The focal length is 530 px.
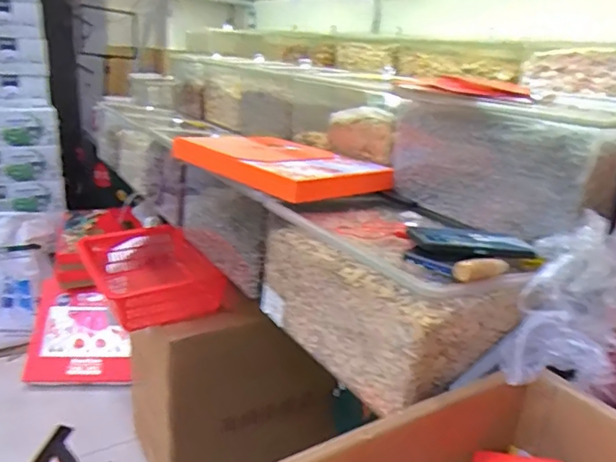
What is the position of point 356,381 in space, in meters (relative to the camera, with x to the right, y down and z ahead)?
(0.063, 0.195, 0.689)

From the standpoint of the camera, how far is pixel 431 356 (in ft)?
2.030

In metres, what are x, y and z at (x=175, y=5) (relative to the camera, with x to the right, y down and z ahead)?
(-0.570, -0.969, 2.285)

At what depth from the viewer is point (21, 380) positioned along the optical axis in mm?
1771

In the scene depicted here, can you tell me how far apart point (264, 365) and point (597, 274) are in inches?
33.36

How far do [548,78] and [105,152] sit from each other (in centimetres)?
147.1

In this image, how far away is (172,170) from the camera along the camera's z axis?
1.564 metres

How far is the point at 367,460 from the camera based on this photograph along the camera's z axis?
1.746ft

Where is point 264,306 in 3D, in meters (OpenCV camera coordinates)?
(-0.074, 0.127, 0.891)

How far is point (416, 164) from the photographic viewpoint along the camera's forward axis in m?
0.917

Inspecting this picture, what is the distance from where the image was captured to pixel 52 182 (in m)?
2.113

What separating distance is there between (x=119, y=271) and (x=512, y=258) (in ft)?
3.525

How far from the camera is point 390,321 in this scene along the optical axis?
2.076 ft

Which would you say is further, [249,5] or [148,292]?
[249,5]

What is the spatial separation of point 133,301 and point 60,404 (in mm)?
845

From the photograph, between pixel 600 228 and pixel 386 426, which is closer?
pixel 386 426

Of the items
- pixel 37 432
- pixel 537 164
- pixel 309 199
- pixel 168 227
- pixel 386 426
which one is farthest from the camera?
pixel 37 432

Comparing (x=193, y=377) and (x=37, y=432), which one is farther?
(x=37, y=432)

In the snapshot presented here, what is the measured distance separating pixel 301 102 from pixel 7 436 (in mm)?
1350

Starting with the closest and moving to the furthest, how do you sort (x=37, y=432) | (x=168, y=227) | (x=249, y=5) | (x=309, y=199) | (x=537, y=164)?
(x=537, y=164)
(x=309, y=199)
(x=168, y=227)
(x=37, y=432)
(x=249, y=5)

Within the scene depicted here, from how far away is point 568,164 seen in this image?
0.684 m

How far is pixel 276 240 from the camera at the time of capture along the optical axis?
852 millimetres

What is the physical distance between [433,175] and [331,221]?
19.4 centimetres
